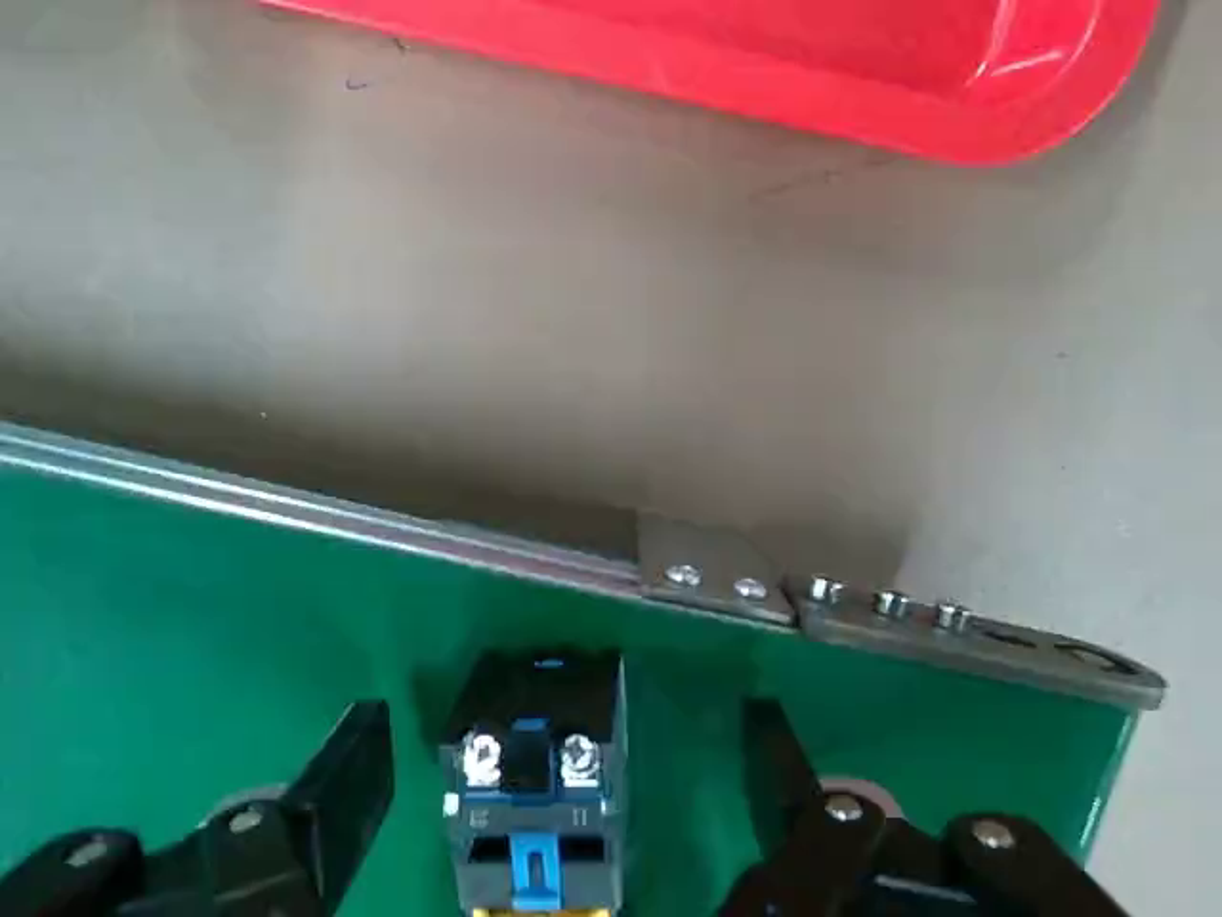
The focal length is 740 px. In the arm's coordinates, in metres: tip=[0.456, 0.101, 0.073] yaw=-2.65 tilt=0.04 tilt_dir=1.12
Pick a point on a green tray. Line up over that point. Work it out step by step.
Green tray: pixel (193, 631)
Spot straight below the gripper: (573, 720)
Gap right in the image: about -0.080 m
Gap up in the image: about 0.019 m
Image right, in the arm's axes = (cos(yaw), sin(yaw)) = (cos(-2.65), sin(-2.65)) = (-0.882, -0.472)
Image up, in the arm's axes = (-sin(yaw), cos(yaw)) = (0.472, -0.882)
Move = gap right * image right + gap up * image up = -0.080 * (-0.882, -0.472) + 0.019 * (0.472, -0.882) = (0.080, 0.021) m
Target = tip + move = (0.456, 0.101) + (0.080, 0.021) = (0.536, 0.122) m
Length of the move = sqrt(0.080^2 + 0.021^2) = 0.083 m
Lined up before moving (within 0.02 m)? 0.083 >= 0.02, so no
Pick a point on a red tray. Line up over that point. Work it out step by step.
Red tray: pixel (951, 81)
Spot straight below the gripper: (573, 720)
Gap right in the image: about 0.098 m
Gap up in the image: about 0.147 m
Image right, in the arm's axes = (cos(yaw), sin(yaw)) = (cos(-2.65), sin(-2.65)) = (-0.882, -0.472)
Image up, in the arm's axes = (-sin(yaw), cos(yaw)) = (0.472, -0.882)
Move = gap right * image right + gap up * image up = 0.098 * (-0.882, -0.472) + 0.147 * (0.472, -0.882) = (-0.017, -0.176) m
Target = tip + move = (0.456, 0.101) + (-0.017, -0.176) = (0.439, -0.075) m
Length of the move = sqrt((-0.017)^2 + (-0.176)^2) = 0.177 m
Lined up before moving (within 0.02 m)? 0.177 >= 0.02, so no
